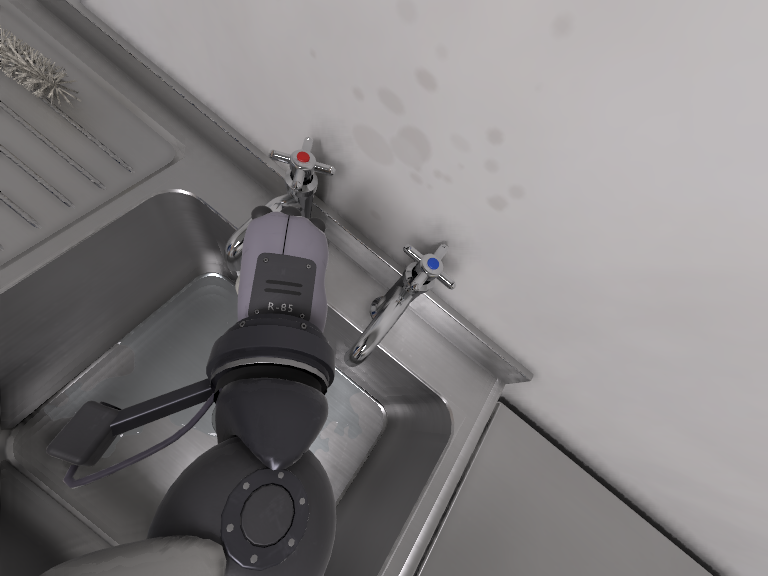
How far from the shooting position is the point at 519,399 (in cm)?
57.1

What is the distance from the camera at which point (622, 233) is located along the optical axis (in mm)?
257

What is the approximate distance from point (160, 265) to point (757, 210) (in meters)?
0.750

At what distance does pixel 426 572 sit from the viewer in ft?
1.479

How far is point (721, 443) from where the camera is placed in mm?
359

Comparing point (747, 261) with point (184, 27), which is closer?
point (747, 261)

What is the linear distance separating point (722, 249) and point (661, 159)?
0.081 m

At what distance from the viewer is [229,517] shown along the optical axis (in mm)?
105

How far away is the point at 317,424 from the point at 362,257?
0.380 metres

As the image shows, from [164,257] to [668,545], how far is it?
1.035 metres

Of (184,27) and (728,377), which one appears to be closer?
(728,377)

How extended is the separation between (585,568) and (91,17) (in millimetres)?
1132

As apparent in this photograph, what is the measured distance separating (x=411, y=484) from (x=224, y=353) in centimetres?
43.1

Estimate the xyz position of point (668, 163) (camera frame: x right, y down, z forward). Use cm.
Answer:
(18.3, -8.0, 20.8)

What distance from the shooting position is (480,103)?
9.80 inches

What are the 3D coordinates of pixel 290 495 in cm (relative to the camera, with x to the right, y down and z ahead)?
(-3.4, 7.5, 11.7)

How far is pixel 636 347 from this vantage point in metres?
0.332

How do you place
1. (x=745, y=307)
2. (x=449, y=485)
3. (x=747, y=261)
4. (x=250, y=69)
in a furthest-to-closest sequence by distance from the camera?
(x=449, y=485) > (x=250, y=69) > (x=745, y=307) > (x=747, y=261)

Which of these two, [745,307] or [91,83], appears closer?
[745,307]

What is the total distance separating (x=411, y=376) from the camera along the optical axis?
50.3 cm

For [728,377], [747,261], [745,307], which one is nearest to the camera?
[747,261]

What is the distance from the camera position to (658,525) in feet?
1.999

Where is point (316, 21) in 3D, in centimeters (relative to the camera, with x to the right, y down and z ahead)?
(-5.9, -23.1, 28.0)
